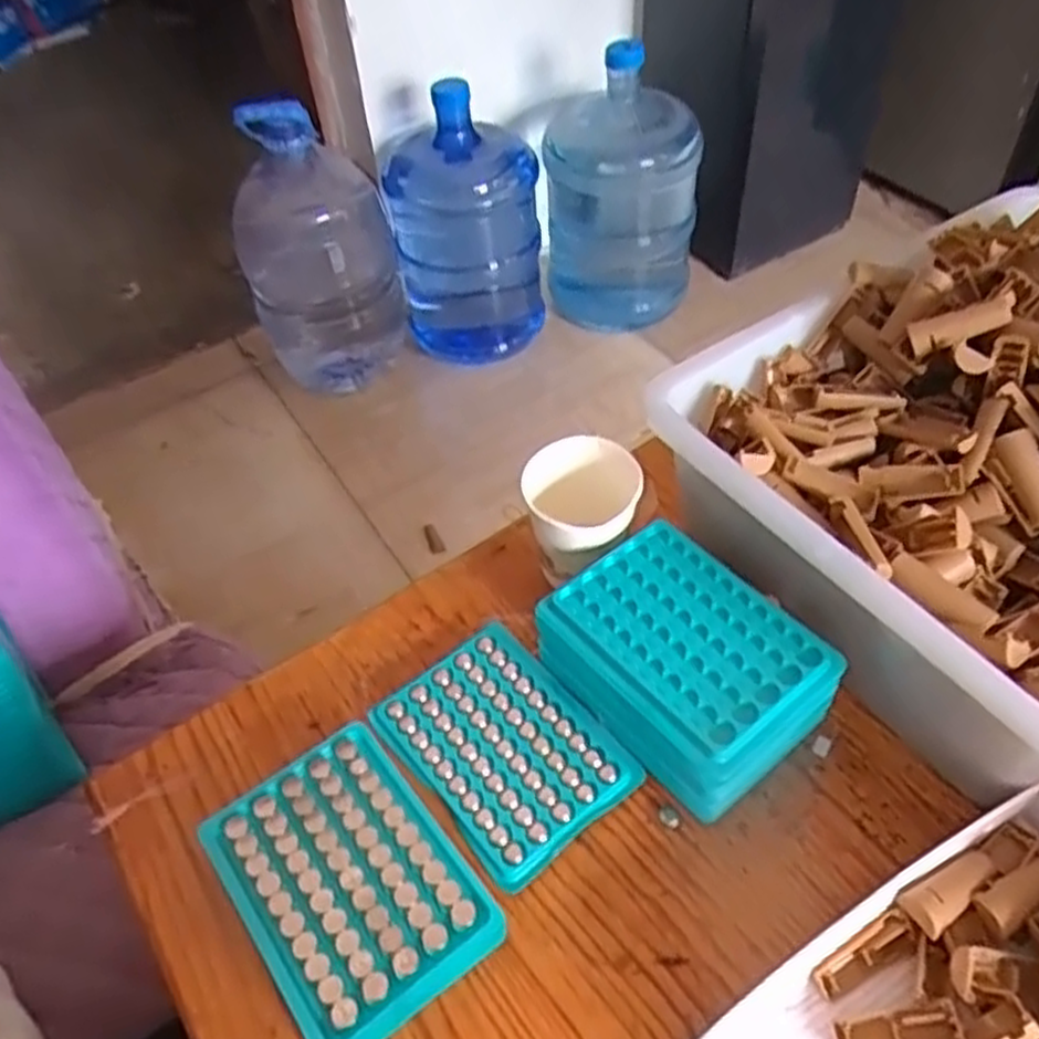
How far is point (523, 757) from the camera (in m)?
0.459
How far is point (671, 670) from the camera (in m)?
0.428
